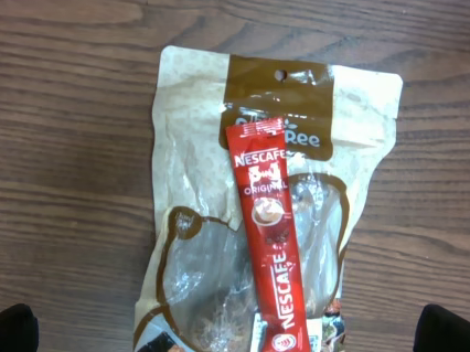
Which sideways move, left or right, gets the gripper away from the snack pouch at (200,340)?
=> right
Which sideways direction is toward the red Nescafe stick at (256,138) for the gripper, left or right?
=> right
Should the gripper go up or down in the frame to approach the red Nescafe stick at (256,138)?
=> up
